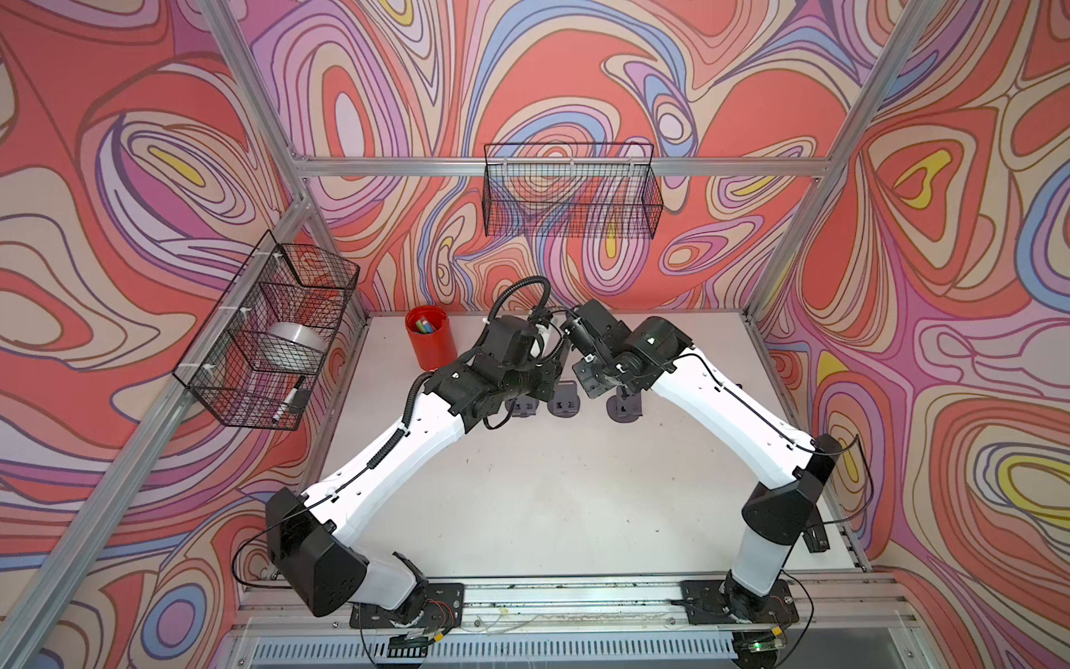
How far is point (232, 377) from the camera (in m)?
0.71
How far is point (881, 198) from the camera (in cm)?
79.0
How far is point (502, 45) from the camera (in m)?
0.77
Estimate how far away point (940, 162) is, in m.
0.68
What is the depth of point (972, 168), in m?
0.63
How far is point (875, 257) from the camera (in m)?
0.81
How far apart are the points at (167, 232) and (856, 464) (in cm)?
132.6
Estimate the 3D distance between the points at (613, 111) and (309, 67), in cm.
59.8
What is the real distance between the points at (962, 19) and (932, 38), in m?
0.05
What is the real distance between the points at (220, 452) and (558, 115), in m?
0.92
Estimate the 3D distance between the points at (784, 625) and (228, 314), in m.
1.11
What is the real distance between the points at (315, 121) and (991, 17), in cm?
115.8
